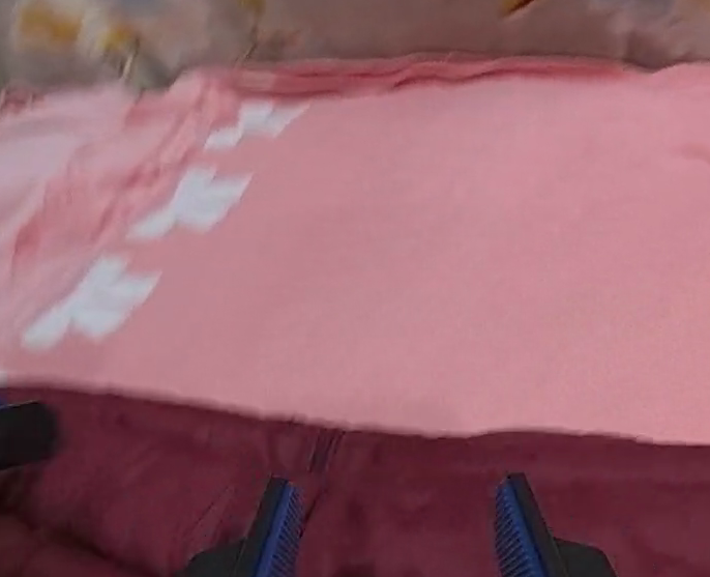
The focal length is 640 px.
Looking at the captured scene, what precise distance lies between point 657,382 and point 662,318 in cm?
5.2

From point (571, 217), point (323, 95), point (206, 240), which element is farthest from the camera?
point (323, 95)

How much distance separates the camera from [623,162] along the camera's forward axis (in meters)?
0.462

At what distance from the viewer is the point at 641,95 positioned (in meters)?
0.531

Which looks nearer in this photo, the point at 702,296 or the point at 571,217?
the point at 702,296

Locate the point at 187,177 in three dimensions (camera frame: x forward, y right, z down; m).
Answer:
(0.632, -0.170, -0.114)

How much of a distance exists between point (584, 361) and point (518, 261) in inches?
4.03

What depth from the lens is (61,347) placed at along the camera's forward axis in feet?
1.445

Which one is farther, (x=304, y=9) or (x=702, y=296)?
(x=304, y=9)

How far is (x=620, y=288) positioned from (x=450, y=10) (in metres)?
0.377

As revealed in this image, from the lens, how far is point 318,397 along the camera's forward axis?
342 millimetres

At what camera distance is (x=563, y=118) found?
0.520m

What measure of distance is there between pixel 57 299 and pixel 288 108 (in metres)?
0.330

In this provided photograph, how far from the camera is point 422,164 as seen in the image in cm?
53.2

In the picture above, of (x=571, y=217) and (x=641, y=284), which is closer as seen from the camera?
(x=641, y=284)

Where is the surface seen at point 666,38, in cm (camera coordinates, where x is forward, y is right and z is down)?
(56.5, 31.2, -26.1)

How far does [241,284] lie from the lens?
1.512 ft

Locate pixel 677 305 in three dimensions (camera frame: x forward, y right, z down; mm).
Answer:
(329, 181, 7)

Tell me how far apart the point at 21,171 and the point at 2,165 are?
0.040 meters

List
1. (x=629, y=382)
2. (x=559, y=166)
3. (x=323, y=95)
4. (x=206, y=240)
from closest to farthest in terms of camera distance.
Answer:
(x=629, y=382), (x=559, y=166), (x=206, y=240), (x=323, y=95)

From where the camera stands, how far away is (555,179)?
18.33 inches

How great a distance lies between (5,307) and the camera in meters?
0.525

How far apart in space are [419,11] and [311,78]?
148mm
